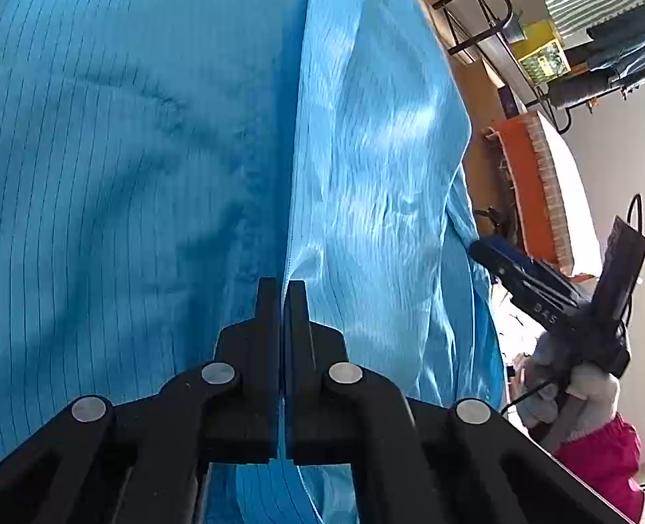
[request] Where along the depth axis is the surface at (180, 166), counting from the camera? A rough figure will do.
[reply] 18 cm.
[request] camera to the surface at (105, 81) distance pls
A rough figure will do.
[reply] It's 15 cm away.
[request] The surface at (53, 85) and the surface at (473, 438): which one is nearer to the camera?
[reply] It looks like the surface at (473, 438) is nearer.
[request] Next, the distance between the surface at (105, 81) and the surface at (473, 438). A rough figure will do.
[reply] Just about 18 cm.
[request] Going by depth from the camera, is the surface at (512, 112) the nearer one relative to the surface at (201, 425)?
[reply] nope
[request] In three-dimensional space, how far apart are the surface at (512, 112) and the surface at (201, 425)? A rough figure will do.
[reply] The distance is about 232 cm.
